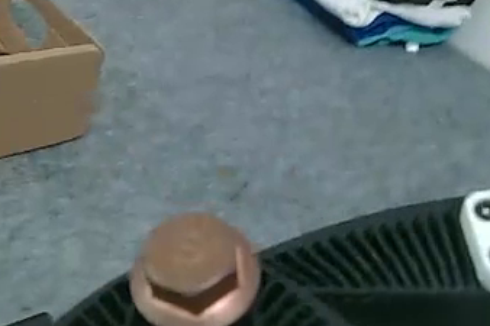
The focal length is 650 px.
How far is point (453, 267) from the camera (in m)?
0.13
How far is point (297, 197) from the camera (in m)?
0.44
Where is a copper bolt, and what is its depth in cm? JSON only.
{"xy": [196, 265], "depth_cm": 10.4}
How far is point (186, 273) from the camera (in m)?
0.10
